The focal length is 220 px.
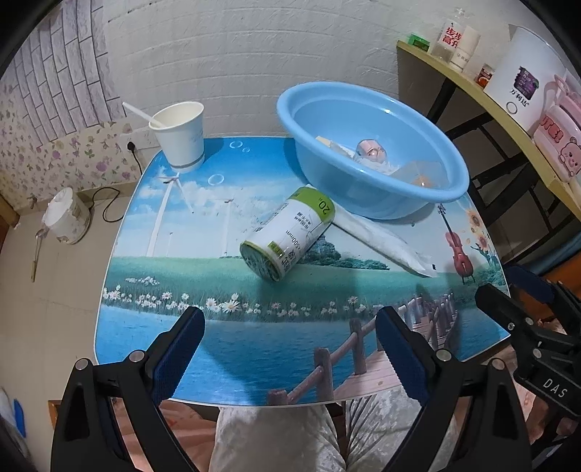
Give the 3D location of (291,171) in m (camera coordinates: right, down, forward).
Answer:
(0.001, -0.101, 0.290)

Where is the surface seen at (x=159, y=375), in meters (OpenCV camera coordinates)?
(-0.046, 0.046, 0.059)

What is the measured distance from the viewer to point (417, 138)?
0.938 ft

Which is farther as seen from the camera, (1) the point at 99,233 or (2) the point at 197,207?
(1) the point at 99,233

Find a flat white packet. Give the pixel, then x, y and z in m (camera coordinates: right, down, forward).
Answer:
(385, 241), at (0.104, -0.005, 0.229)

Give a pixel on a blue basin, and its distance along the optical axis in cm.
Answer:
[370,198], 21.1 cm

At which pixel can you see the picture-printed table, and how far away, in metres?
(225, 345), 0.177 metres

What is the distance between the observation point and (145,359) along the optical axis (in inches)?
2.44

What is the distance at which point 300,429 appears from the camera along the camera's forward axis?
186 mm

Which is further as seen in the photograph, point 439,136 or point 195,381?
point 439,136

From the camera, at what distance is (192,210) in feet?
0.80

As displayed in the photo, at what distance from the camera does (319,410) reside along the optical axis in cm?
20.9

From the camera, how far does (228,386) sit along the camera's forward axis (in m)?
0.16

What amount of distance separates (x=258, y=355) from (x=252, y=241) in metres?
0.10

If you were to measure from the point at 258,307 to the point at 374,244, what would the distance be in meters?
0.14

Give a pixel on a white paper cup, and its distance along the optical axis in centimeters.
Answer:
[182,136], 22.1 centimeters

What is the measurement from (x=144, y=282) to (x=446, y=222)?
41.5cm

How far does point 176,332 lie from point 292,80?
0.71m

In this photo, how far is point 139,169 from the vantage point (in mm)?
775

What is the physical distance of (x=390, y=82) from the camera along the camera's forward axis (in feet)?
1.73

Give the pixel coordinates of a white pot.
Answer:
(67, 218)

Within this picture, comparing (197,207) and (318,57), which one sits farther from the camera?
(318,57)
